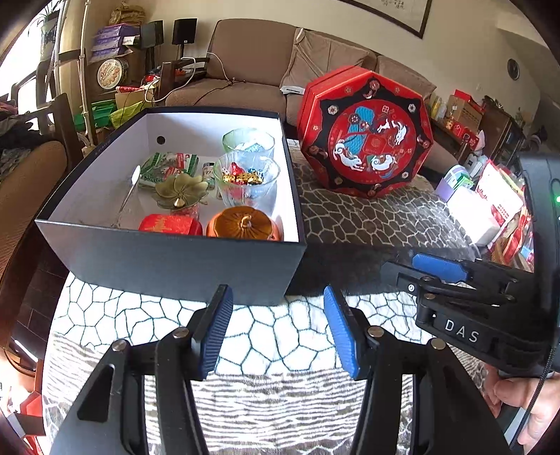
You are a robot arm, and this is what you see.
viewer distance to the patterned tablecloth near <265, 337>: 8.5in.
